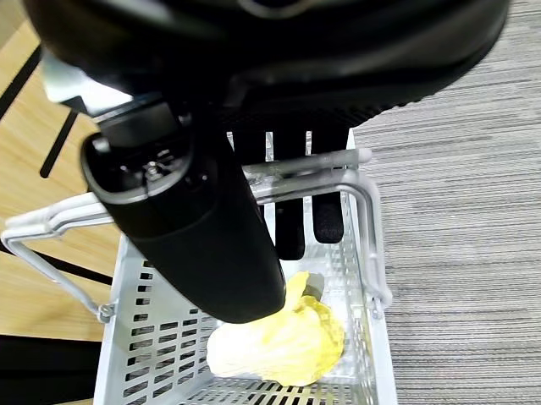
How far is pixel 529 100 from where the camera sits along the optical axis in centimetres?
75.2

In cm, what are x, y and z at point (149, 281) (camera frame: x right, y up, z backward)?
(-14.0, -9.1, -29.0)

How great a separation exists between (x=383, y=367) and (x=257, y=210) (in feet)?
0.554

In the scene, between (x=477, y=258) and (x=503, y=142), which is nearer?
(x=477, y=258)

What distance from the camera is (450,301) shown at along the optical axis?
52.7 cm

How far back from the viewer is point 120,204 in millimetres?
56

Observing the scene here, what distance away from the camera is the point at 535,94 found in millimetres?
759

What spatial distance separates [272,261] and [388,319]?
55.6 centimetres

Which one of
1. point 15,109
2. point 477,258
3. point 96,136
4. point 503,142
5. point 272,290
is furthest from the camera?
point 503,142

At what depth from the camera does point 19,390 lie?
0.343 meters

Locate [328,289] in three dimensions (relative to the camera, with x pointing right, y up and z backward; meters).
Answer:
(0.096, -0.146, -0.421)

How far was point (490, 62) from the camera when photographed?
858 millimetres

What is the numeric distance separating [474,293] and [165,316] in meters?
0.598

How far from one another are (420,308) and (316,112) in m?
0.608

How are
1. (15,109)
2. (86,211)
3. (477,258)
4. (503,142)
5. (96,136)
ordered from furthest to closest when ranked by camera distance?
(503,142) → (477,258) → (15,109) → (86,211) → (96,136)

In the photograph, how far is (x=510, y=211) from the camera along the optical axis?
0.599 metres

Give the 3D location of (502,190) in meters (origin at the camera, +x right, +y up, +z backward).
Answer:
(0.570, 0.029, -0.630)

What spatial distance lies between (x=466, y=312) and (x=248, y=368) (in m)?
0.469

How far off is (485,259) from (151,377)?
2.191 feet

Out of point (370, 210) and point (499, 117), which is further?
point (499, 117)

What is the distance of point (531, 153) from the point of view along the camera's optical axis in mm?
666

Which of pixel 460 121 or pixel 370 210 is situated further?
pixel 460 121

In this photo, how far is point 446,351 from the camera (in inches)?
19.10
